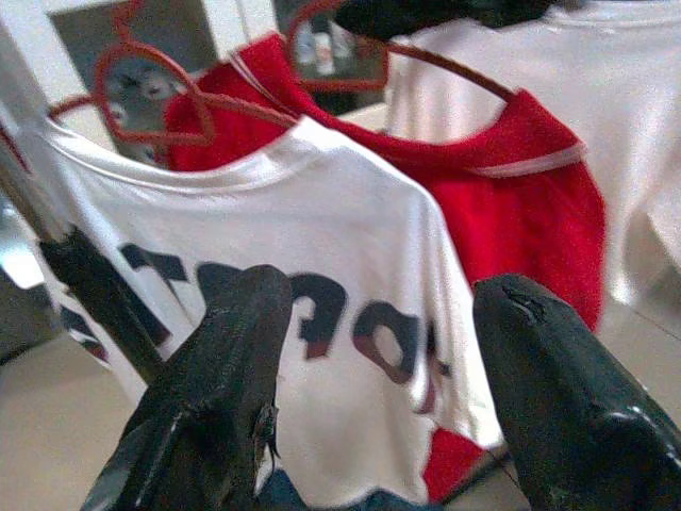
[request] I'm checking: the spot at pixel (533, 268) further than 200 mm from the camera?
[reply] yes
[request] I need to know: is the spot at pixel (352, 344) nearer the camera than the spot at pixel (475, 177) is?
[reply] no
[request] What's the distance from my viewpoint to the spot at pixel (531, 379)?
[reply] About 73 mm.
[request] checking depth order, the spot at pixel (516, 465) or the spot at pixel (397, 89) nearer the camera?
[reply] Should be the spot at pixel (516, 465).
[request] How far does the camera sit from the spot at pixel (262, 166)?
[reply] Close to 264 mm.
[request] The spot at pixel (531, 379) and the spot at pixel (262, 166): distance?
[reply] It comes to 221 mm.
[request] Please give distance of the spot at pixel (475, 177) from the spot at pixel (516, 465).
[reply] roughly 274 mm
